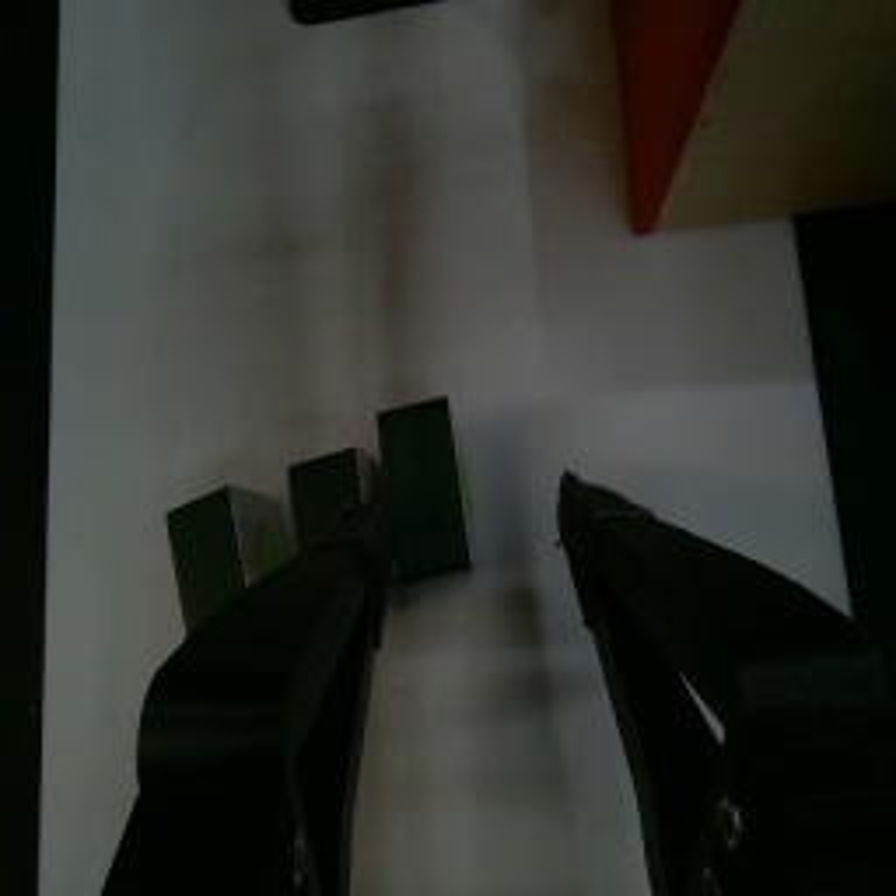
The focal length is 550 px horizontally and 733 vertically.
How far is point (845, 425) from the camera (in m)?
0.179
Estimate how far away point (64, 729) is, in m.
0.188
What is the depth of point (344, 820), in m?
0.101
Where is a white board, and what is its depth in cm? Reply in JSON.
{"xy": [421, 316], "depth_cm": 19.5}
